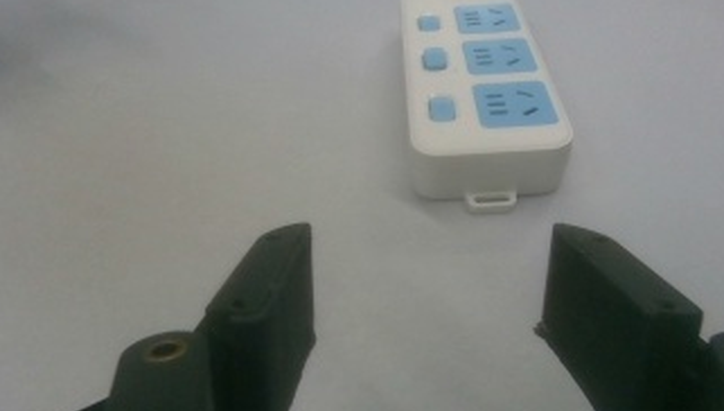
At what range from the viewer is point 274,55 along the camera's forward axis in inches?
13.26

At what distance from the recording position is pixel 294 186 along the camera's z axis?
246mm

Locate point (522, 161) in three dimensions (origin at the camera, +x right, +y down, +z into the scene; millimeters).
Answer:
(69, -19, 208)

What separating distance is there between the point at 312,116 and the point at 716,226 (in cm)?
20.8

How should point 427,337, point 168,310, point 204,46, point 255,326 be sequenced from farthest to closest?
point 204,46 → point 168,310 → point 427,337 → point 255,326

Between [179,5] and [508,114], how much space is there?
0.991 feet

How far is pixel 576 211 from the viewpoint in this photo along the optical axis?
8.52 inches

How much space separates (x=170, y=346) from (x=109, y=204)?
0.675ft

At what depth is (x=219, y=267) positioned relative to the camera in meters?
0.215

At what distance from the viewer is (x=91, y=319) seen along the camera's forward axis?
20.3 cm

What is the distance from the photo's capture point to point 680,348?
0.067 m

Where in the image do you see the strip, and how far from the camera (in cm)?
[486,91], 23.4 cm

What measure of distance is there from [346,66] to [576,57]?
5.67 inches

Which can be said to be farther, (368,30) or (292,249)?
(368,30)

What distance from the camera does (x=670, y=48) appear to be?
11.72 inches

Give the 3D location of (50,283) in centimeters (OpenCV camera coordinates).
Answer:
(-13.5, 3.4, 21.8)

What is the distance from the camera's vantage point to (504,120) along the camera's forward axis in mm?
217

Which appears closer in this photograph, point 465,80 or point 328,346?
point 328,346
